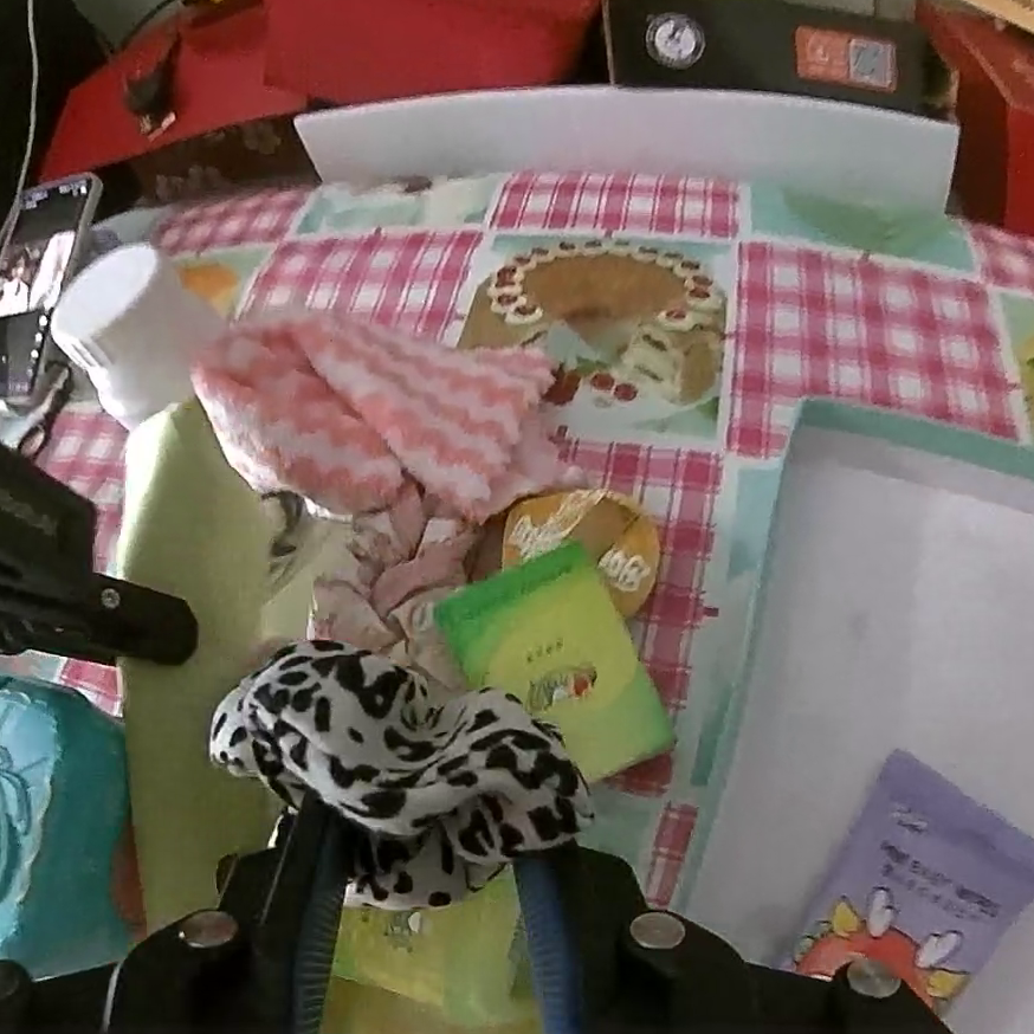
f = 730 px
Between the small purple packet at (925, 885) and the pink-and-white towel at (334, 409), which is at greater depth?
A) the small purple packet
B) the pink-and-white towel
B
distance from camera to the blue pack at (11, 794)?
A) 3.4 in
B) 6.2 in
B
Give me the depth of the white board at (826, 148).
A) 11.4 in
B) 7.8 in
A
